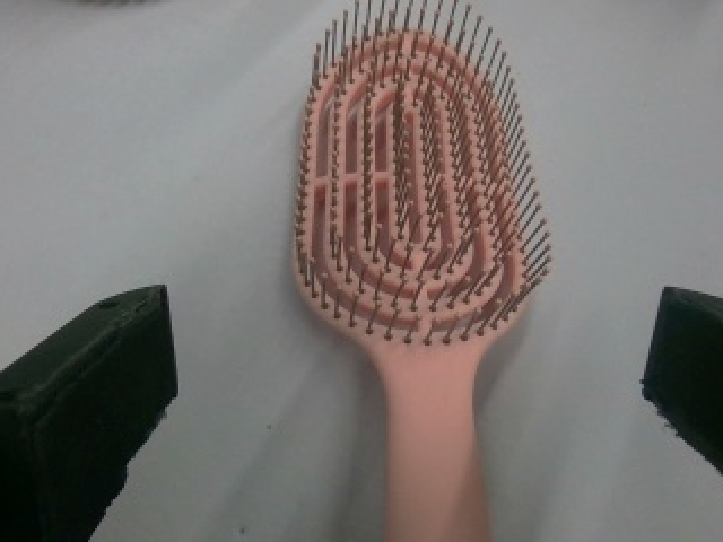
When point (355, 276) and point (96, 111) are compared by distance to the camera, the closer is point (355, 276).
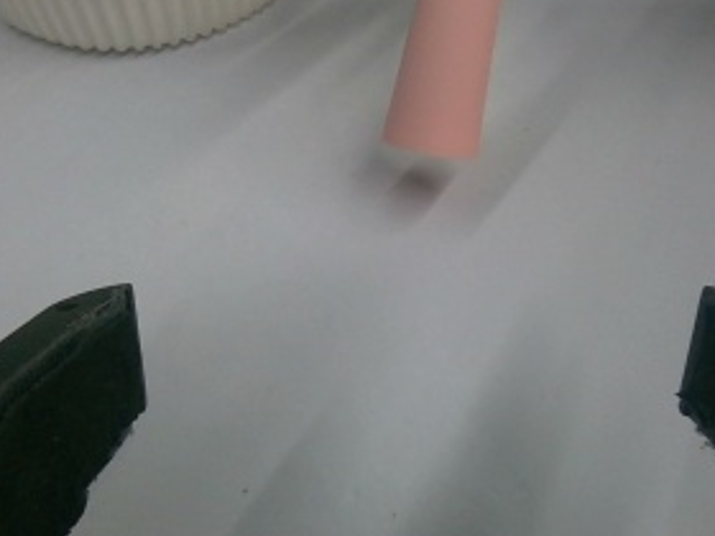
When point (57, 376) and point (238, 488) are compared by distance to the camera, the closer is point (57, 376).
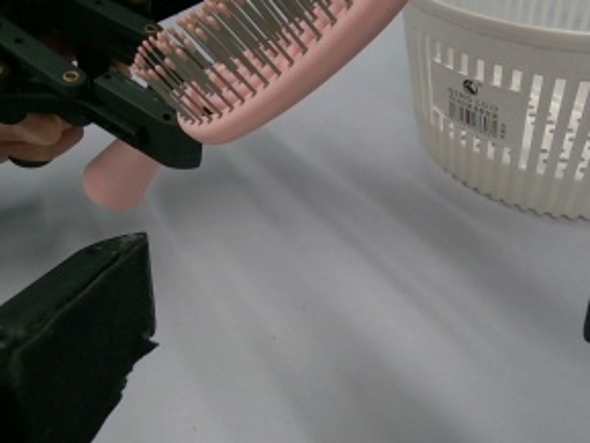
When point (276, 301) and point (178, 199) are compared by distance to the camera, the closer is point (276, 301).
